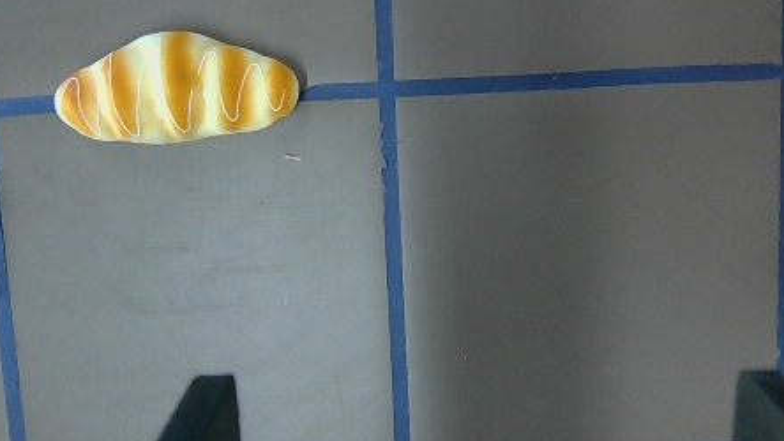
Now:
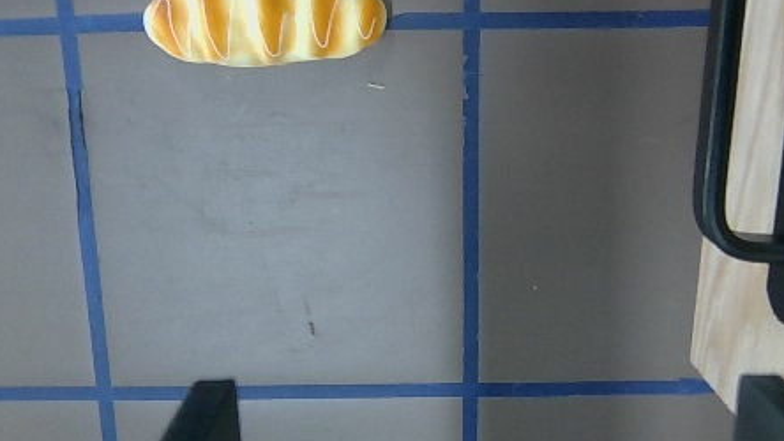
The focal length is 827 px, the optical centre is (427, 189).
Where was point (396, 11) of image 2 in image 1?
[310, 82]
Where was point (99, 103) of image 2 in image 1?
[15, 185]
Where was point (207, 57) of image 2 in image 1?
[117, 135]
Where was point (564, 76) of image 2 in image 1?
[481, 141]
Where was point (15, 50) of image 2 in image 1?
out of view
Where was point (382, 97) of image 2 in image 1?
[299, 169]
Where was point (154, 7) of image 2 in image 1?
[64, 89]
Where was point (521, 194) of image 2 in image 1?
[446, 262]
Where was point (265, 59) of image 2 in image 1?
[176, 135]
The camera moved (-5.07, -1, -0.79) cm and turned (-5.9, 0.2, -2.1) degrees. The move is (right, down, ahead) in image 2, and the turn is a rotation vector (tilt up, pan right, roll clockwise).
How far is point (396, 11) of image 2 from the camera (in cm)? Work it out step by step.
In image 1: (310, 82)
Lens distortion: small
Corrected for the turn = (310, 82) rotated by (5.9, -0.2, 2.1) degrees = (310, -11)
Shift in x = 310 - 396 = -86 px
Pixels from centre = 310 - 427 = -117 px
Depth = (focal length * move right - pixels from centre * move ahead) / shift = (827 * (-5.07) - (-117) * (-0.79)) / (-86) = (-4192.89 - 92.43) / (-86) = -4285.32 / (-86) = 49.8 cm
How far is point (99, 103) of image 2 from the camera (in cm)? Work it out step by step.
In image 1: (15, 185)
Lens distortion: small
Corrected for the turn = (15, 185) rotated by (5.9, -0.2, 2.1) degrees = (11, 84)
Shift in x = 11 - 99 = -88 px
Pixels from centre = 11 - 427 = -416 px
Depth = (focal length * move right - pixels from centre * move ahead) / shift = (827 * (-5.07) - (-416) * (-0.79)) / (-88) = (-4192.89 - 328.64) / (-88) = -4521.53 / (-88) = 51.4 cm
